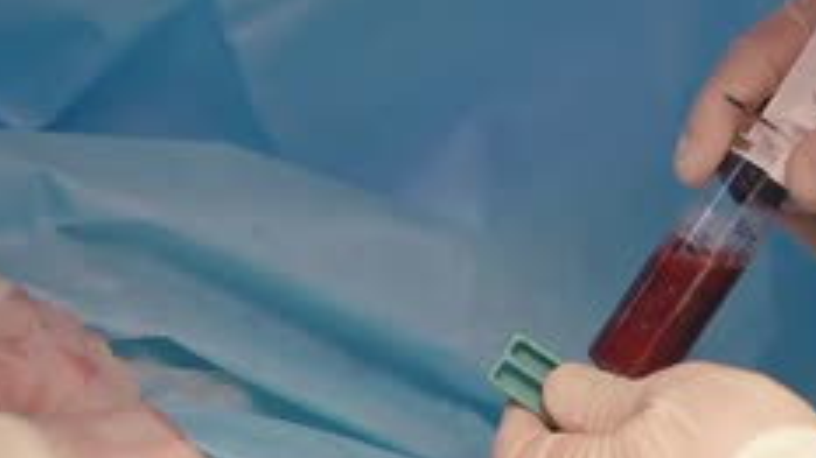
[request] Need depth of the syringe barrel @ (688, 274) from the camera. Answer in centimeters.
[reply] 82.6 cm
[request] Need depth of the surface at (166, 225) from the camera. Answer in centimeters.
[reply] 91.7 cm
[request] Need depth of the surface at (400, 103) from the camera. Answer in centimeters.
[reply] 99.3 cm
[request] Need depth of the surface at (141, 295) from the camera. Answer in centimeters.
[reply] 90.9 cm
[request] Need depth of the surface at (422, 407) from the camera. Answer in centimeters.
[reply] 93.3 cm
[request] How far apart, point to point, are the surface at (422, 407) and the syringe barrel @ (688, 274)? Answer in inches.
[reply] 5.9 in
